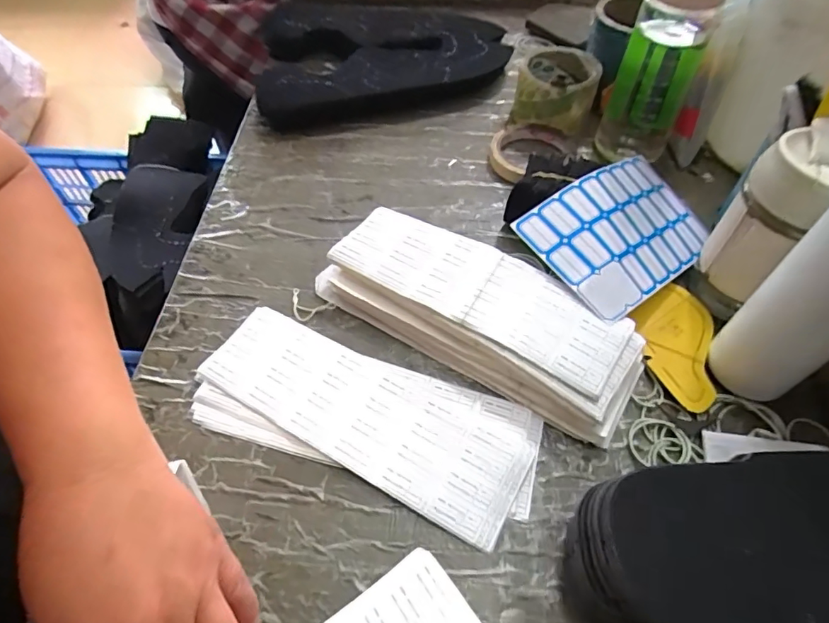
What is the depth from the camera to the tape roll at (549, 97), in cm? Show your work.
Edges: (571, 47), (553, 129)
Physical size across the line of sight ≈ 10.0 cm
Size in pixels = √((571 - 553)² + (129 - 47)²) = 84 px
Focal length ≈ 500 px
Distance = focal length · physical size / size in pixels = 500 · 10.0 / 84 = 59.5 cm
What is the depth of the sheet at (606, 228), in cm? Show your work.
Edges: (556, 276), (669, 187)
Physical size across the line of sight ≈ 13.1 cm
Size in pixels = √((669 - 556)² + (276 - 187)²) = 144 px
Distance = focal length · physical size / size in pixels = 500 · 13.1 / 144 = 45.5 cm
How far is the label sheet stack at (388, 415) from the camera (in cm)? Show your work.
Edges: (236, 330), (519, 492)
Physical size across the line of sight ≈ 25.5 cm
Size in pixels = √((519 - 236)² + (492 - 330)²) = 326 px
Distance = focal length · physical size / size in pixels = 500 · 25.5 / 326 = 39.1 cm
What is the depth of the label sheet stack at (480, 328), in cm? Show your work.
Edges: (342, 238), (630, 397)
Physical size across the line of sight ≈ 27.7 cm
Size in pixels = √((630 - 342)² + (397 - 238)²) = 329 px
Distance = focal length · physical size / size in pixels = 500 · 27.7 / 329 = 42.1 cm
